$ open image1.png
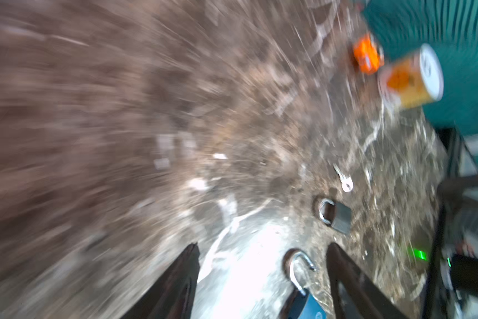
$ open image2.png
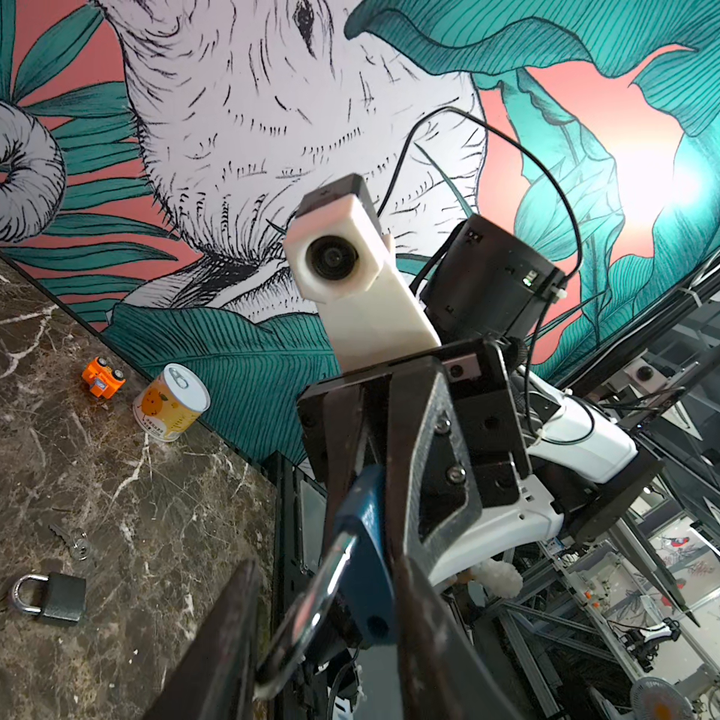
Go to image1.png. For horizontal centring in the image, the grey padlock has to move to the left.
